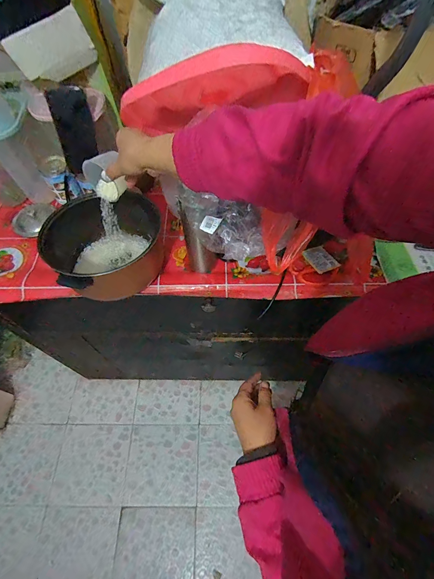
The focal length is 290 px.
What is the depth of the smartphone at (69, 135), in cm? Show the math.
Edges: (53, 88), (81, 174)
Physical size across the view ≈ 19.5 cm
Apparent size = √((81 - 53)² + (174 - 88)²) = 90 px
Depth = focal length × physical size / apparent size = 290 × 19.5 / 90 = 62.8 cm
